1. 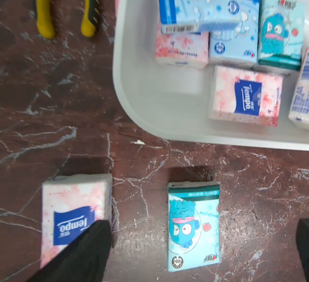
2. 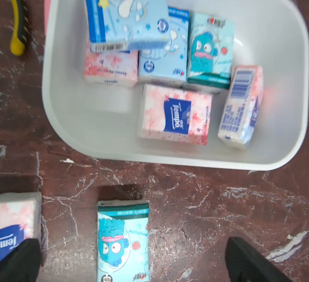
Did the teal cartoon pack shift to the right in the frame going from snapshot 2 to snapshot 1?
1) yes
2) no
1) yes
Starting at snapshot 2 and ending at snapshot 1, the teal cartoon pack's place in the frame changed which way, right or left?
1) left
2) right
2) right
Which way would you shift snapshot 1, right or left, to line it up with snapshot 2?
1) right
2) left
2) left
